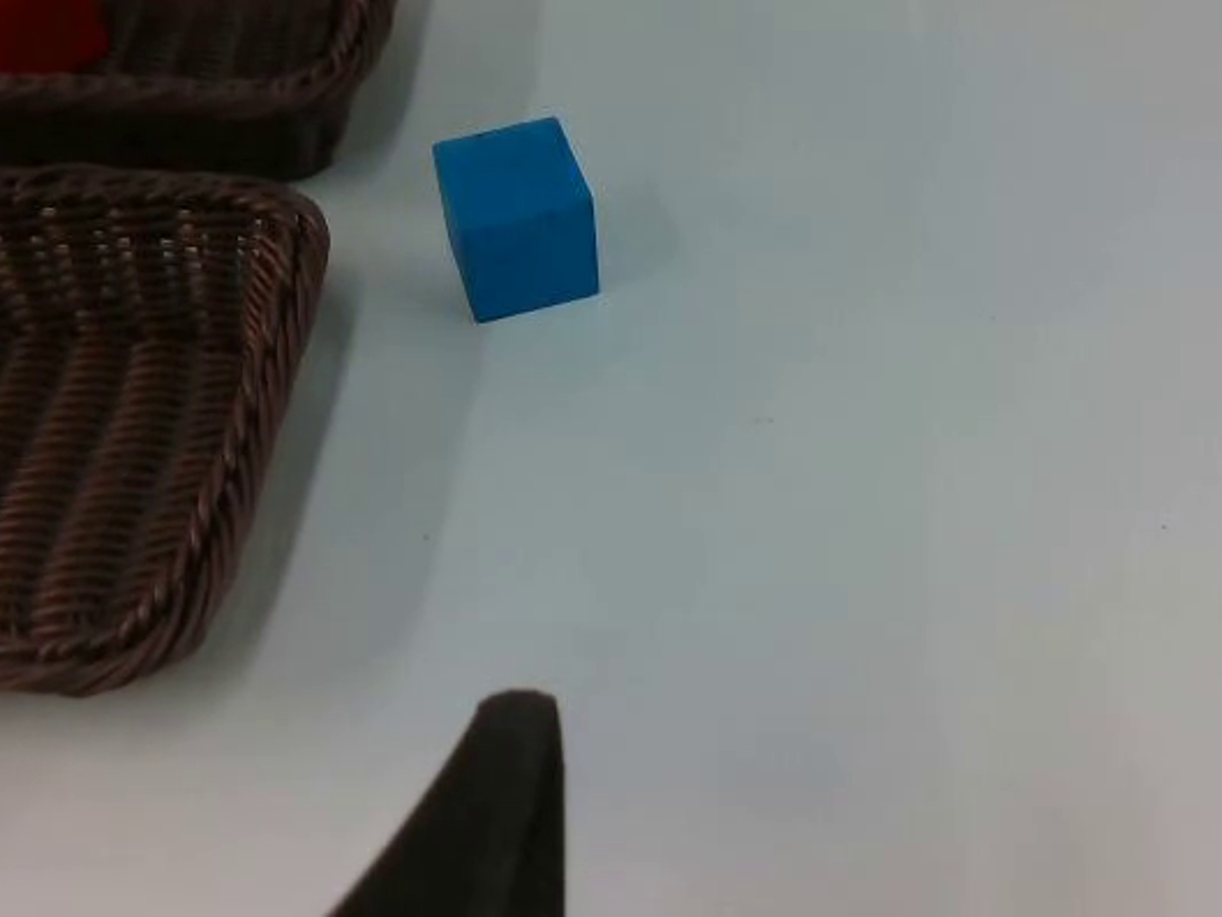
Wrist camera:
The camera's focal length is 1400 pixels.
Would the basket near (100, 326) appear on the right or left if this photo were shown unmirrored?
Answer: left
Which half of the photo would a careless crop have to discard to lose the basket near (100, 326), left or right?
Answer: left
